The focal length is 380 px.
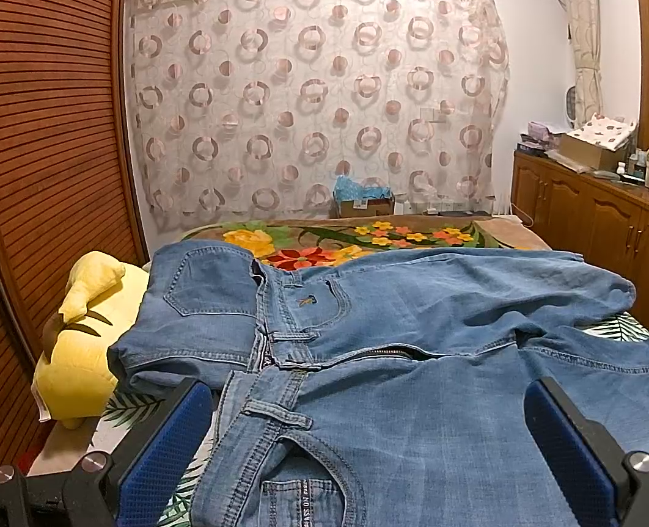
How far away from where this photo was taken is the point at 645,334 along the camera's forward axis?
0.34m

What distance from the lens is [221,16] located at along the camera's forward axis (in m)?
1.65

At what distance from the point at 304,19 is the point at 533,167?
4.824 ft

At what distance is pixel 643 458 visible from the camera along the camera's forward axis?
0.168ft

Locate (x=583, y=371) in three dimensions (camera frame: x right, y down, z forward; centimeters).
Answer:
(25.0, 10.5, 29.3)

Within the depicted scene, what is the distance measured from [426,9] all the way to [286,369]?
2081mm

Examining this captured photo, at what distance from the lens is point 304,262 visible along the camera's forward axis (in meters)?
1.13

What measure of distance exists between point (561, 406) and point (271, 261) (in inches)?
42.30

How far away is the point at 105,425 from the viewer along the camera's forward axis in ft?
0.95

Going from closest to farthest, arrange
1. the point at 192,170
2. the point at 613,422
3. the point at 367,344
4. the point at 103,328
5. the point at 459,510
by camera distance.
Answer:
1. the point at 459,510
2. the point at 613,422
3. the point at 367,344
4. the point at 103,328
5. the point at 192,170

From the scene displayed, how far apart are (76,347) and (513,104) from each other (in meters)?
2.27

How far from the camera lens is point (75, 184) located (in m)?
0.82

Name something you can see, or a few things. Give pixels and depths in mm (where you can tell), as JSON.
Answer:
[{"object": "floral blanket", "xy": [377, 235], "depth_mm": 1355}, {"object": "yellow plush toy", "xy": [84, 333], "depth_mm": 516}, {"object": "slatted wardrobe", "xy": [10, 143]}]

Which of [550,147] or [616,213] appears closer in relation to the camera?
[616,213]

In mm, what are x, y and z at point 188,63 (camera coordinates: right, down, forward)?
(-754, -1067, 1738)

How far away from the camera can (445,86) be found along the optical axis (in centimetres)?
183.5

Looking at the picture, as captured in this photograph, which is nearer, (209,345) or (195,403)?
(195,403)

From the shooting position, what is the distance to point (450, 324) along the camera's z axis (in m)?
0.39
